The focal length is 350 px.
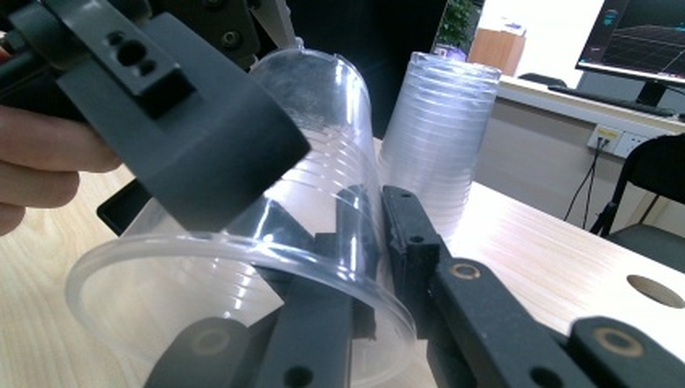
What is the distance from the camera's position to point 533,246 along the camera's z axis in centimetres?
40.5

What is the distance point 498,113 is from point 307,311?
1612 millimetres

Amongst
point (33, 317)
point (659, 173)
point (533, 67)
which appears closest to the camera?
point (33, 317)

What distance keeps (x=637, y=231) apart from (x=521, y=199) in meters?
0.448

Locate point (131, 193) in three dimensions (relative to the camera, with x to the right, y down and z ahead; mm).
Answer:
(-103, 0, 170)

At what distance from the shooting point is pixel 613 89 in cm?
155.9

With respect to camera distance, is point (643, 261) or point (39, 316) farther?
point (643, 261)

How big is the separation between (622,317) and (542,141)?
1.237 metres

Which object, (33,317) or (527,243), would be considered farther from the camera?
(527,243)

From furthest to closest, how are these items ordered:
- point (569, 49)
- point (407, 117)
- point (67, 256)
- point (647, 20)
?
point (569, 49) → point (647, 20) → point (67, 256) → point (407, 117)

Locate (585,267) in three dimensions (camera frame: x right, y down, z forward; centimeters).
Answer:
(26.8, 8.2, 38.4)

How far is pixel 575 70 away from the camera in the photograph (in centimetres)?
148.9

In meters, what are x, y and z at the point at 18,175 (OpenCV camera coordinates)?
(-0.113, -0.006, 0.122)

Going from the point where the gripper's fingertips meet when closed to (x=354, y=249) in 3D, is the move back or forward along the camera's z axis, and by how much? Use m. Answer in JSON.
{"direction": "back", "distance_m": 0.037}

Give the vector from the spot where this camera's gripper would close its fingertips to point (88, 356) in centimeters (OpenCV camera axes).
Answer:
(-15.4, 8.7, 8.7)

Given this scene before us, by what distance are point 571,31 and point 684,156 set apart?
102.9 cm

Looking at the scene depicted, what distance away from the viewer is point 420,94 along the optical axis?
187mm

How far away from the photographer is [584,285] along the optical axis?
35.1 cm

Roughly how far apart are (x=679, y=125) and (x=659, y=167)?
16.22 inches

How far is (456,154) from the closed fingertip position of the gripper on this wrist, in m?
0.098

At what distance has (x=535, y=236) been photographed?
1.406 ft

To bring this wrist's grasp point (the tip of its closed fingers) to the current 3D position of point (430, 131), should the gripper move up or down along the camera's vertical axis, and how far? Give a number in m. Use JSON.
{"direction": "up", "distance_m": 0.040}

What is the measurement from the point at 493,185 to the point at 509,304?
1.630 meters

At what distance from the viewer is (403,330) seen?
2.99 inches

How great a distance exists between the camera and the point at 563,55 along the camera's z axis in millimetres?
1632

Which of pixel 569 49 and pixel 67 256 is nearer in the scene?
pixel 67 256

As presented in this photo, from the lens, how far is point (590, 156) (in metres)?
1.284
